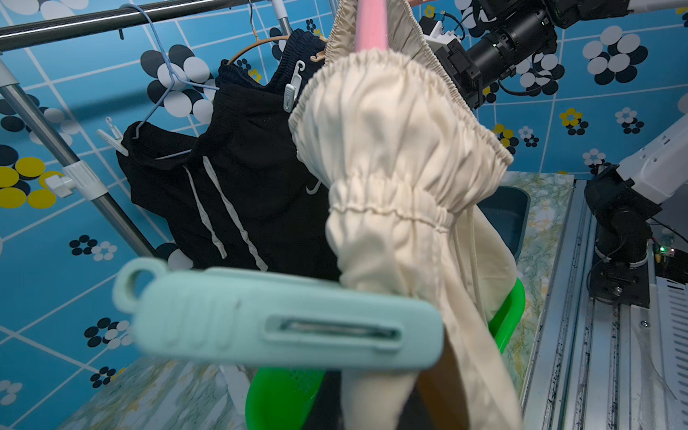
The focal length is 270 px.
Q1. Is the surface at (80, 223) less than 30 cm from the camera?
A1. Nope.

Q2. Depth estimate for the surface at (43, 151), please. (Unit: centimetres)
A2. ~51.5 cm.

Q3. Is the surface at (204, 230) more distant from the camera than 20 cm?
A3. Yep.

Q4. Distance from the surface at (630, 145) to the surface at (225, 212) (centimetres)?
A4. ~92.4 cm.

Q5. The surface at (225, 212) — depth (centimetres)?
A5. ~53.3 cm.

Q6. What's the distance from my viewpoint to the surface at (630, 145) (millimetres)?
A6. ~588 mm.

